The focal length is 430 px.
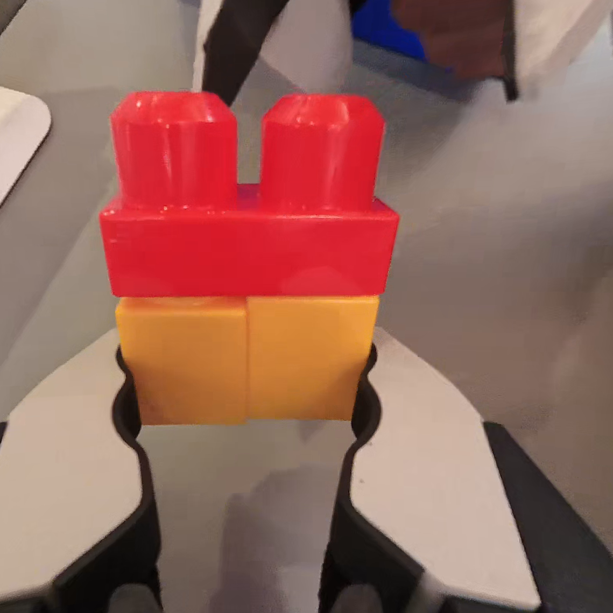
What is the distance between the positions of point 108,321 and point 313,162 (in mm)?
218

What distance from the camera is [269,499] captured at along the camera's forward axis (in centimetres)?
22.7

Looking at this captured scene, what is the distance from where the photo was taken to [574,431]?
0.258 m

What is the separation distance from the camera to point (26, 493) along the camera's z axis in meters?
0.064

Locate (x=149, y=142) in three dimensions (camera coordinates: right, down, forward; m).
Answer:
(-0.032, -0.031, 0.086)

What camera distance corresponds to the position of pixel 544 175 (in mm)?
336

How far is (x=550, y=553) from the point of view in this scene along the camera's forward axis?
0.215ft

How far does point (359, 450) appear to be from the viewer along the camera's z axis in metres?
0.081

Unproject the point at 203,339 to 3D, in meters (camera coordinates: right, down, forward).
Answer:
(-0.026, 0.009, 0.104)

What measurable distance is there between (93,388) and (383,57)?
36.8 cm

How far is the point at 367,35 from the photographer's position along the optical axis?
0.377 meters

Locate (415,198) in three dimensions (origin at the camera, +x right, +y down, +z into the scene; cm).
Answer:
(7.0, -6.9, 32.1)

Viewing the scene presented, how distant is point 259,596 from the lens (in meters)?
0.206

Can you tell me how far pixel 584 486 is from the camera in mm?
245
